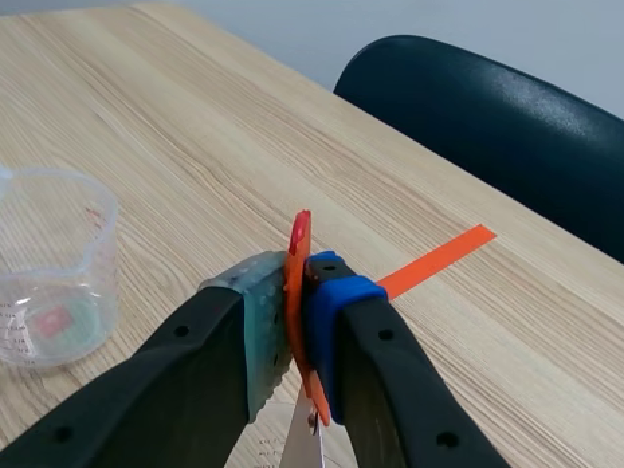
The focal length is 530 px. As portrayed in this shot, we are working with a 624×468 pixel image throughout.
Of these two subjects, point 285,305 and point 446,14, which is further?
point 446,14

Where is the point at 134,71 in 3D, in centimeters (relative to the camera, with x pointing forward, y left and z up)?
(64.6, 20.9, 19.2)

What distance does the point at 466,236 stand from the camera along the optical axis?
444 millimetres

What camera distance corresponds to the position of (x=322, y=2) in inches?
33.89

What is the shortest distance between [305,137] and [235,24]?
1.360 feet

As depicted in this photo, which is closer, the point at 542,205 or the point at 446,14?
the point at 542,205

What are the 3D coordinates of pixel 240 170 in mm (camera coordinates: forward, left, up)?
(498, 65, 58)

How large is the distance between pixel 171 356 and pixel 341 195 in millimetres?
406

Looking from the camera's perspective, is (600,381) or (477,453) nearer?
(477,453)

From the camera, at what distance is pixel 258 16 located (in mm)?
871

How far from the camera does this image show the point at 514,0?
2.863 feet

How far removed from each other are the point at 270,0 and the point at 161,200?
0.53 m

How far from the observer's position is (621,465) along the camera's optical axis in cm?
28.4

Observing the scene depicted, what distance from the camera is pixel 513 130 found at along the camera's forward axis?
54.1cm

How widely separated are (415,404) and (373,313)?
0.03 meters

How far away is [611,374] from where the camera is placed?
33.6 centimetres

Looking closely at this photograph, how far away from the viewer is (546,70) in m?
0.95
